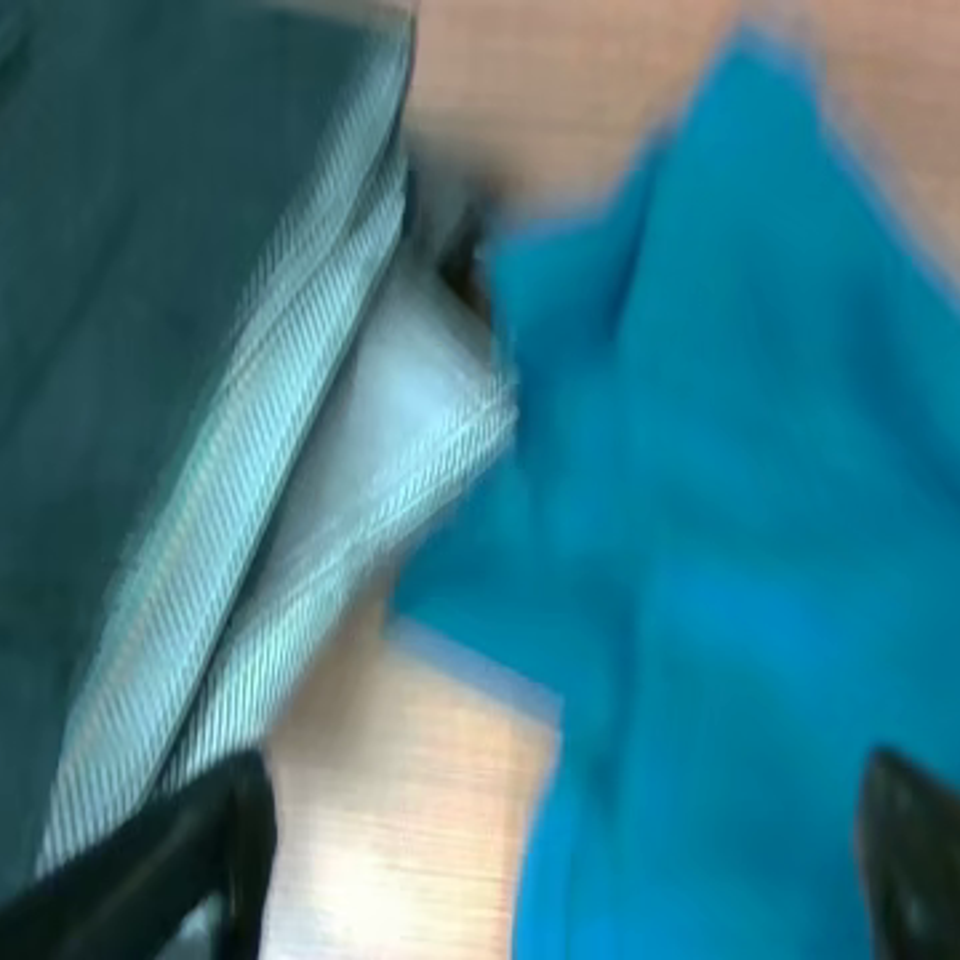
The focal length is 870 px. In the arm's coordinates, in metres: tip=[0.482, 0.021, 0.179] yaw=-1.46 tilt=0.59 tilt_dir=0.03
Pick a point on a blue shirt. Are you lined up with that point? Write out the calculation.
Blue shirt: pixel (921, 588)
Going straight down, the gripper lands at: (537, 663)
Gap right in the picture: about 0.131 m
Gap up in the picture: about 0.026 m
Picture right, in the arm's axes = (cos(yaw), sin(yaw)) = (cos(-1.46), sin(-1.46)) = (0.111, -0.994)
Picture up, in the arm's axes = (-sin(yaw), cos(yaw)) = (0.994, 0.111)
Move = gap right * picture right + gap up * picture up = 0.131 * (0.111, -0.994) + 0.026 * (0.994, 0.111) = (0.040, -0.127) m
New position = tip + move = (0.482, 0.021) + (0.040, -0.127) = (0.522, -0.106) m
Distance to move = sqrt(0.040^2 + (-0.127)^2) = 0.133 m
Lined up (within 0.02 m)? 0.133 >= 0.02, so no
